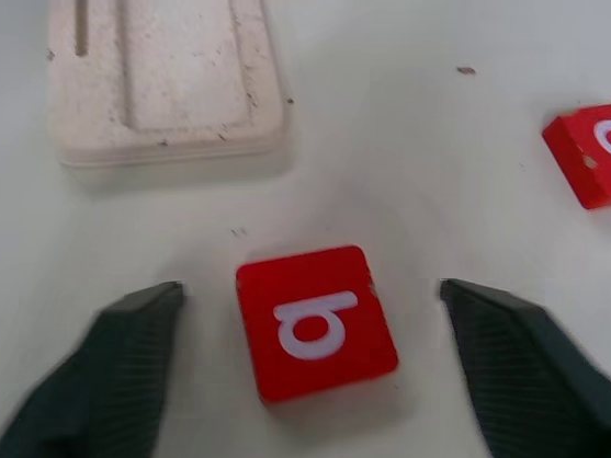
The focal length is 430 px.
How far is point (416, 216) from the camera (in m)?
0.12
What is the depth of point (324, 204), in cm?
11.7
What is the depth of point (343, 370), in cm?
9.3
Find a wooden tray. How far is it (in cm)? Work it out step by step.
Pixel: (162, 79)
Edge pixels: (49, 82), (279, 82)
Size in pixels = 279 - 49 = 230 px
Actual size: about 5.9 cm
Depth = focal length * actual size / size in pixels = 430 * 5.9 / 230 = 11.0 cm
